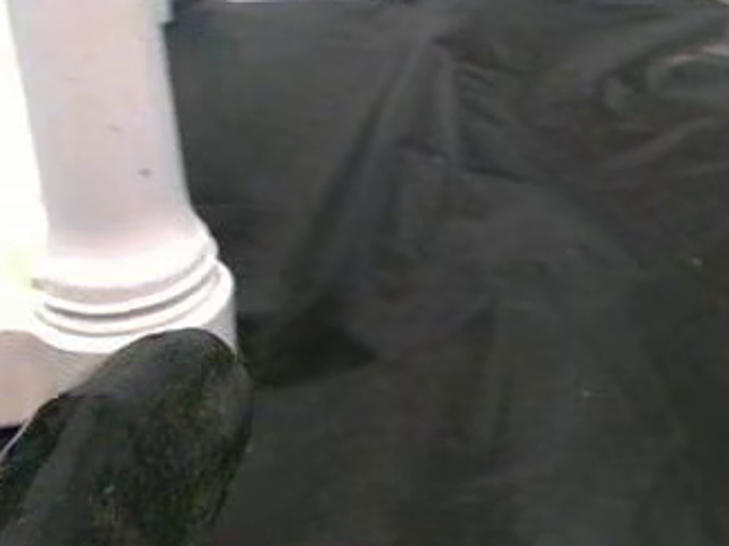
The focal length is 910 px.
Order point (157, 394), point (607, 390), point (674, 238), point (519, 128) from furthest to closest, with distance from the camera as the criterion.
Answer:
1. point (519, 128)
2. point (674, 238)
3. point (607, 390)
4. point (157, 394)

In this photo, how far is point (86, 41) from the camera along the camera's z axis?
206 millimetres

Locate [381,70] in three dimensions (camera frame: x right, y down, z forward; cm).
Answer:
(0.9, -10.7, 47.2)

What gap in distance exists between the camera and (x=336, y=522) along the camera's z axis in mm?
207

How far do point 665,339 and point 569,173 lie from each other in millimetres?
110

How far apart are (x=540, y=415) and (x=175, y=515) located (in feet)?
0.561

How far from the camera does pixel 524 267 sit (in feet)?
0.998

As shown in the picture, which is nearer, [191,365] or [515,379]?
[191,365]

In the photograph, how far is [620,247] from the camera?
1.035 ft

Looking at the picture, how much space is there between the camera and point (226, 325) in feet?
0.787

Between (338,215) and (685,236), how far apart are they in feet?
0.414

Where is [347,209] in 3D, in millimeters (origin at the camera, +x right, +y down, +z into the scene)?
(-6, -24, 338)

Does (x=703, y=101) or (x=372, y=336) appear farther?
(x=703, y=101)

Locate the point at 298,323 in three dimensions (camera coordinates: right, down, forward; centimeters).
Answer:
(-1.9, 1.5, 27.7)

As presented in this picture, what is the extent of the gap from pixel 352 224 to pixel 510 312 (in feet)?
0.243

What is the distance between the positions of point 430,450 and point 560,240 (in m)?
0.119

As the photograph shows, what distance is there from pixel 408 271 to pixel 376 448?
8.5cm

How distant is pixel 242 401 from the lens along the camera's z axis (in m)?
0.105

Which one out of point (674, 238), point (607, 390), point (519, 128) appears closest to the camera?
point (607, 390)

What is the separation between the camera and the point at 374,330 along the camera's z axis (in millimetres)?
273

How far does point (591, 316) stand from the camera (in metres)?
0.279

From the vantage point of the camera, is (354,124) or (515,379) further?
(354,124)

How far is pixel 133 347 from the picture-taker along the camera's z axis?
0.096 m
